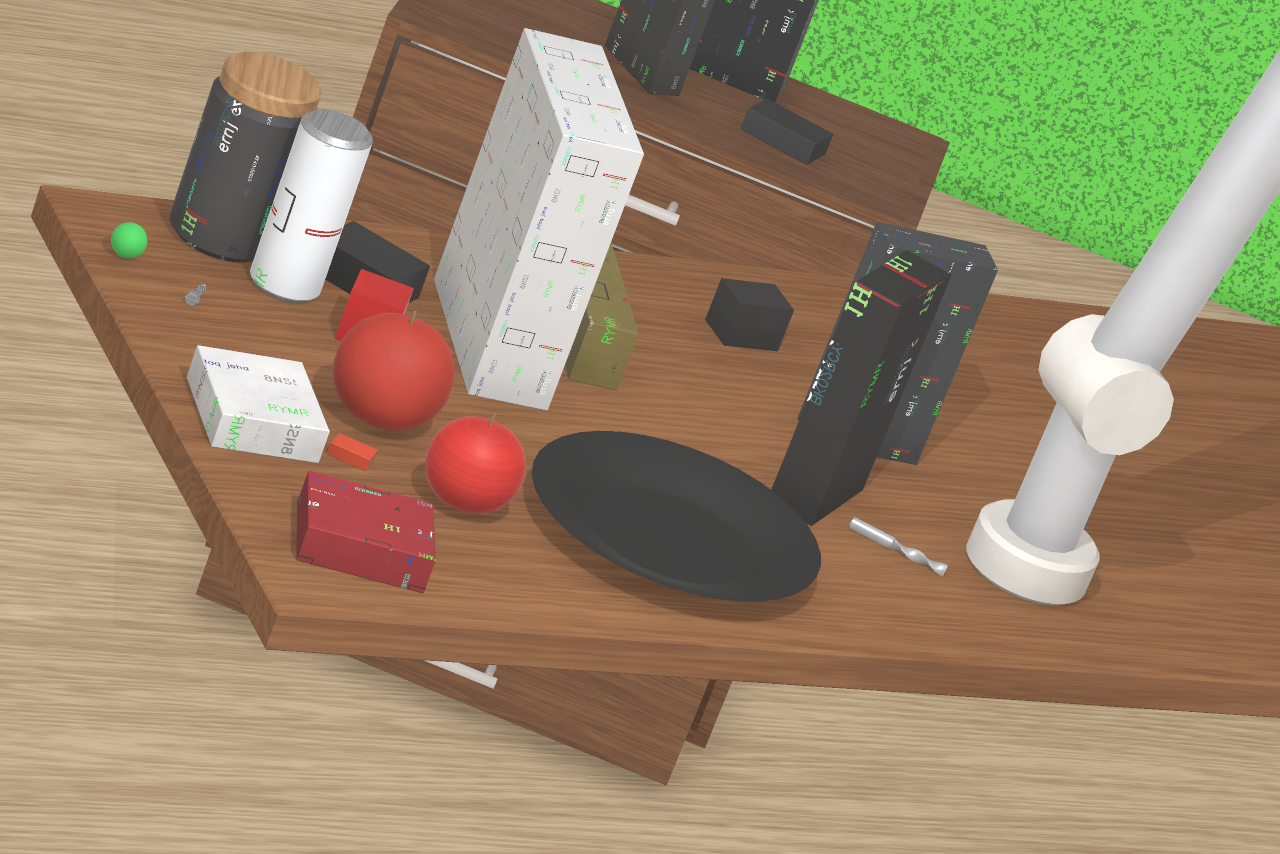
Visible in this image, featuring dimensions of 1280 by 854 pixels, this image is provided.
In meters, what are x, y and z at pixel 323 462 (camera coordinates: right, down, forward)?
(-0.214, 0.024, 3.348)

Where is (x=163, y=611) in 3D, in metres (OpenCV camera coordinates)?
(-0.471, 0.183, 4.888)

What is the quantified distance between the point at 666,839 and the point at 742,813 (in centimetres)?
12.0

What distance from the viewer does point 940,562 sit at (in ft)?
11.57

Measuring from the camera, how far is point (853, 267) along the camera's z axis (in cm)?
475.5

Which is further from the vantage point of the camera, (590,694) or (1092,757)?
(1092,757)

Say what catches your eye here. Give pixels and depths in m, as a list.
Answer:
- box (537, 219): 3.442 m

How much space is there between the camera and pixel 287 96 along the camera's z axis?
3506 mm

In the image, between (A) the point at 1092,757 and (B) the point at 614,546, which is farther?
(A) the point at 1092,757

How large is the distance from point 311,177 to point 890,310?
1.381 ft

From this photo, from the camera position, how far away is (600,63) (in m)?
3.54

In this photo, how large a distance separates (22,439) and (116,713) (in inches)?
19.31

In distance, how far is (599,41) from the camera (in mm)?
4875

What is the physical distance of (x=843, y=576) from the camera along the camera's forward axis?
3.46 meters

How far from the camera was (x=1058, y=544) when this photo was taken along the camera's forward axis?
138.46 inches

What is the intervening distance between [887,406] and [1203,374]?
20.45 inches

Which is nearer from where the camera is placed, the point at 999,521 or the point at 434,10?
the point at 999,521

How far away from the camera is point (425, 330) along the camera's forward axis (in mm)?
3396
